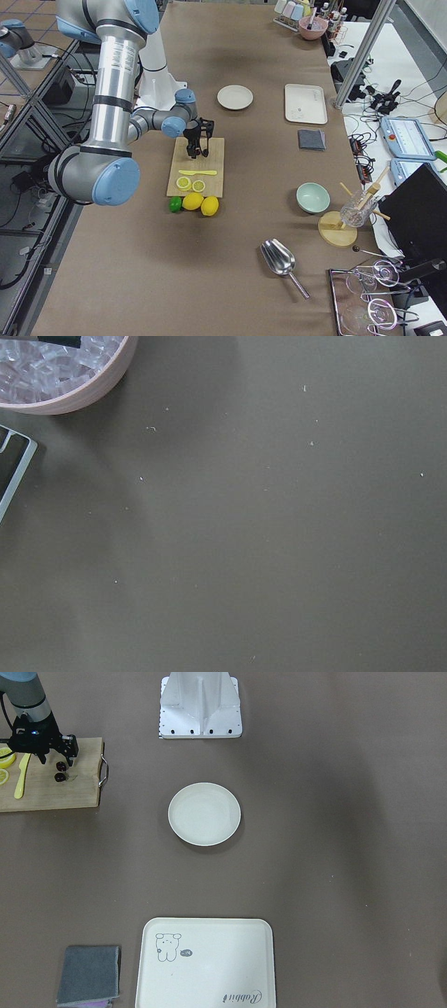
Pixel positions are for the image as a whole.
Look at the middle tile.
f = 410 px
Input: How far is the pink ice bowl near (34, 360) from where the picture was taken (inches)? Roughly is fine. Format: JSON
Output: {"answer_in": 16}
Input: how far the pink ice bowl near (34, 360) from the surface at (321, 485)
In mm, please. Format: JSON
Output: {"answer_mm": 306}
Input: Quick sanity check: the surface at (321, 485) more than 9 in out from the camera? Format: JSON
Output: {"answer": true}
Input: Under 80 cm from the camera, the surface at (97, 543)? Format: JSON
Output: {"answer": true}
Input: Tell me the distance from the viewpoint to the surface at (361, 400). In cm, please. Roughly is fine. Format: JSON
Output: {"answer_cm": 44}
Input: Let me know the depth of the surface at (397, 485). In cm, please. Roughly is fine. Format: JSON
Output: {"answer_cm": 42}
